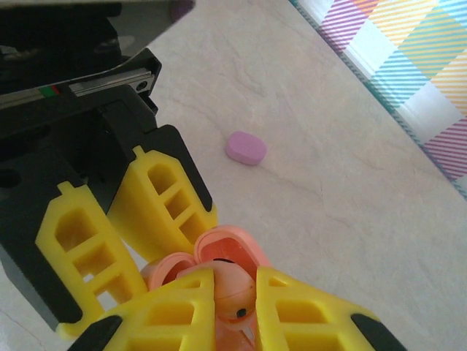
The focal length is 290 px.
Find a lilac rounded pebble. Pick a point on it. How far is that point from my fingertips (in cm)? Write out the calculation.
Where the fingertips would meet: at (234, 284), depth ≈ 9.3 cm
Lilac rounded pebble: at (245, 148), depth ≈ 41.4 cm
Ahead = object depth − fingertip depth = 41.4 − 9.3 = 32.1 cm
Right of the fingertips ≈ 2.1 cm
Down from the fingertips ≈ -7.6 cm
Straight-line distance = √(ahead² + right² + down²) = √(32.1² + 2.1² + (-7.6)²) = 33.1 cm
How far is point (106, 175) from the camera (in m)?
0.11
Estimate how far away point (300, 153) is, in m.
0.47
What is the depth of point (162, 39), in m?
0.51
